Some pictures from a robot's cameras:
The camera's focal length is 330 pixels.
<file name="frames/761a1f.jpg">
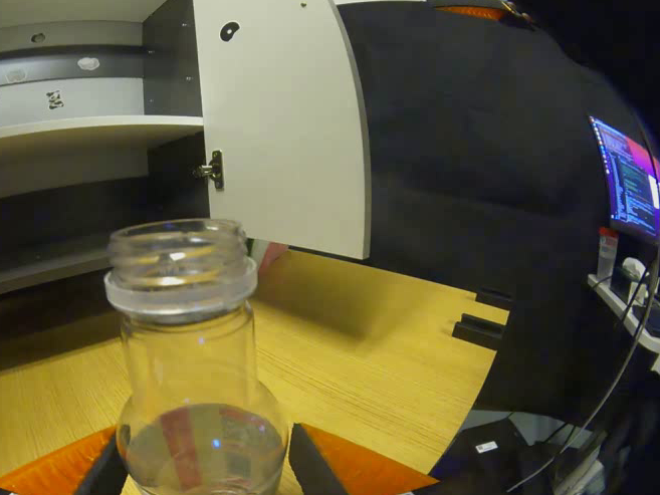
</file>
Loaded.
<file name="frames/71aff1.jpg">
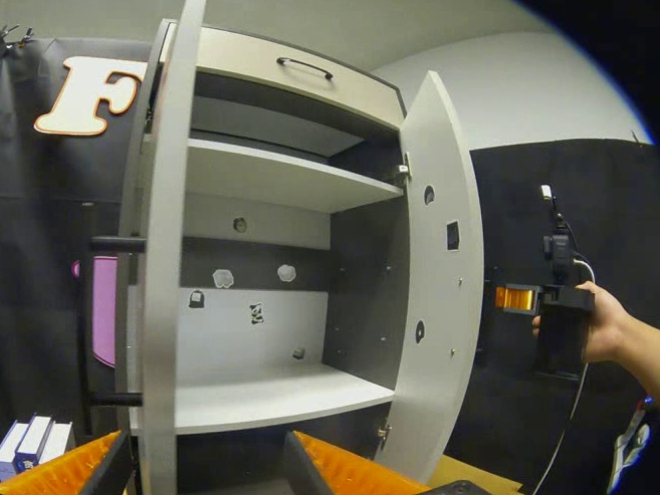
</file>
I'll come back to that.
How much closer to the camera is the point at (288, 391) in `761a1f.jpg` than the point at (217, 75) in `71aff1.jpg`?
16.5 cm
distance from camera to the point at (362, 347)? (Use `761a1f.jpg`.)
36.7 cm
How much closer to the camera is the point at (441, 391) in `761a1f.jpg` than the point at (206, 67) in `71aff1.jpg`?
11.9 cm
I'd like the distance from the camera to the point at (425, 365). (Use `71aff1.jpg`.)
52.1 cm
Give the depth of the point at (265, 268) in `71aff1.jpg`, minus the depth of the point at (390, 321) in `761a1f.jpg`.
26.8 cm
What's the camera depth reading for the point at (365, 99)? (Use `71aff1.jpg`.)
59.8 cm
